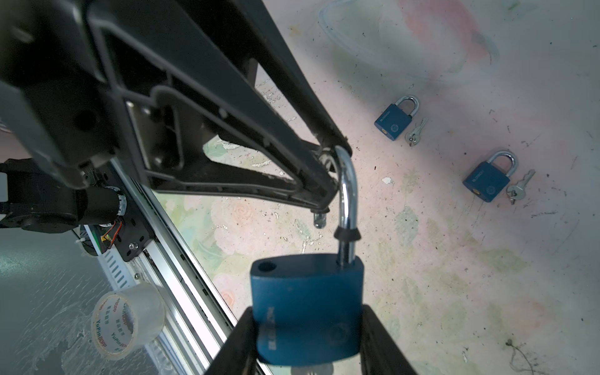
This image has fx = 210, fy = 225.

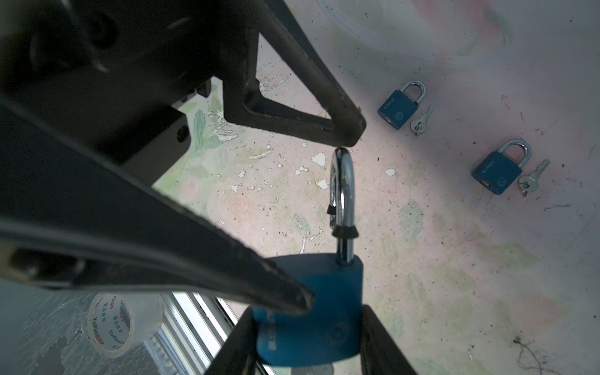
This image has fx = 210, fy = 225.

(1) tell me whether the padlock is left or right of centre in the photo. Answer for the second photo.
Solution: Right
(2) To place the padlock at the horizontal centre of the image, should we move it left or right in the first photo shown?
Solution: Left
